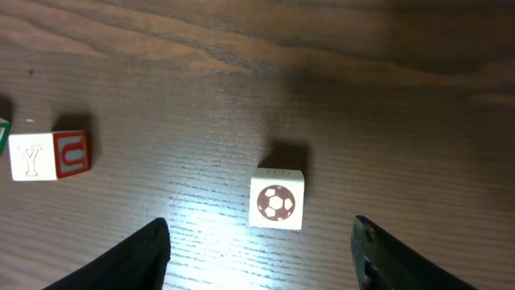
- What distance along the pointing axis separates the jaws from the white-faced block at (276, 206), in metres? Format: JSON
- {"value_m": 0.047}
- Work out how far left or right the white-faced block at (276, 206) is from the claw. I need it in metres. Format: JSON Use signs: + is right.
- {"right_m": 0.012}
